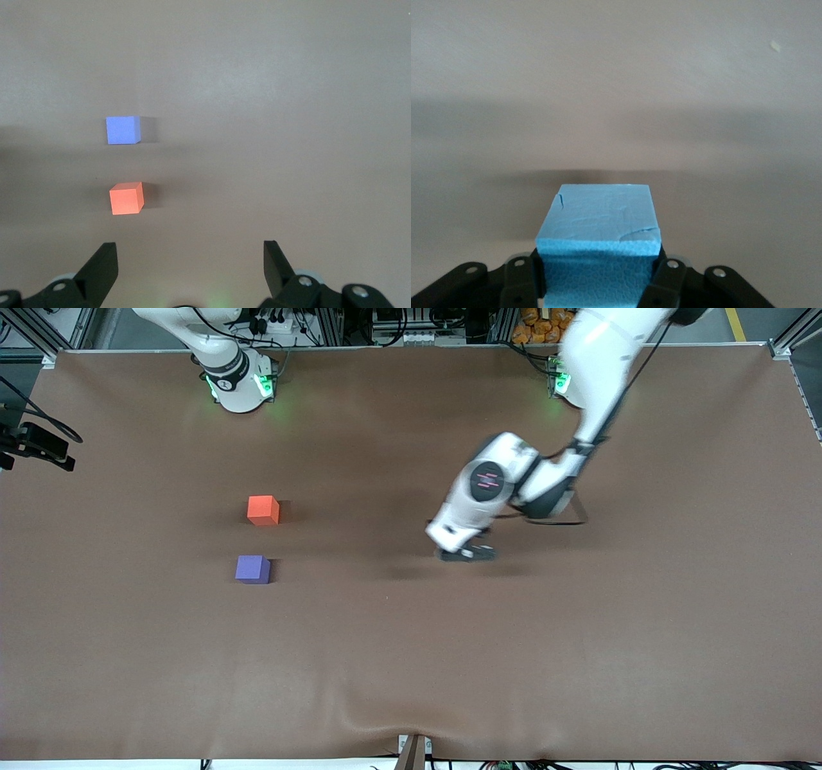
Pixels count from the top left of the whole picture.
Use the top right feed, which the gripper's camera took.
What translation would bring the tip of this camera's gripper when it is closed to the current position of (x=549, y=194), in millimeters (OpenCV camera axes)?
(-53, -28, 65)

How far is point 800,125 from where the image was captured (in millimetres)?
227

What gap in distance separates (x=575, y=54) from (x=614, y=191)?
0.117m

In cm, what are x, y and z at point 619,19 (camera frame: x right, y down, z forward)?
(0.0, -11.0, 19.7)

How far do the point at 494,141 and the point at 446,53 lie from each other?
76 millimetres

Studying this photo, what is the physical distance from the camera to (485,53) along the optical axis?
0.645ft

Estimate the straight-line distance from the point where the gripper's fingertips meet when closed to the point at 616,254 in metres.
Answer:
0.044

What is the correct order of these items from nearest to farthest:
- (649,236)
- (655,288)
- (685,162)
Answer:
(655,288) → (649,236) → (685,162)

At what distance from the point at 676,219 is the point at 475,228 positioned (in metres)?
0.192

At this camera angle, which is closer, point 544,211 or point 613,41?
point 613,41

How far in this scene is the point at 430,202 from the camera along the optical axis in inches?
8.77

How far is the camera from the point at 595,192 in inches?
6.40

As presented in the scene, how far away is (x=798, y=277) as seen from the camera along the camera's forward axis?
268 mm

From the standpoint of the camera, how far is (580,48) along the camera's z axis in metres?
0.201

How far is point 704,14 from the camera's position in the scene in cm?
20.1

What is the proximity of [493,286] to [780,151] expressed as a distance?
0.818ft

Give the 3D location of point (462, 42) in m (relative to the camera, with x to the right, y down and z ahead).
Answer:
(-0.122, -0.090, 0.193)

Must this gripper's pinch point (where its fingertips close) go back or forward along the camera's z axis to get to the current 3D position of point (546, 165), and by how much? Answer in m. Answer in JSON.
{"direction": "forward", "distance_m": 0.058}

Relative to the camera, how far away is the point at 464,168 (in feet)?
0.715

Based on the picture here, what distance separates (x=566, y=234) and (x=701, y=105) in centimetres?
16.1

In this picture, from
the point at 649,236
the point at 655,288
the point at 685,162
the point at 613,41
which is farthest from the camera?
the point at 685,162

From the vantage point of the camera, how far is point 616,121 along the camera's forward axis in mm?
217

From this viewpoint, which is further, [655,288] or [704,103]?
[704,103]

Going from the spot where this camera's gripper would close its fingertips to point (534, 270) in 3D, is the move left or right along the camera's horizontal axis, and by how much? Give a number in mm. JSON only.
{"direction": "left", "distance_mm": 29}

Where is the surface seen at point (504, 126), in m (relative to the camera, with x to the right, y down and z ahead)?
(-0.097, -0.026, 0.211)

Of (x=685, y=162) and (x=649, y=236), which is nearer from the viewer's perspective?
(x=649, y=236)

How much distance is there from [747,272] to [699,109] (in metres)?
0.182
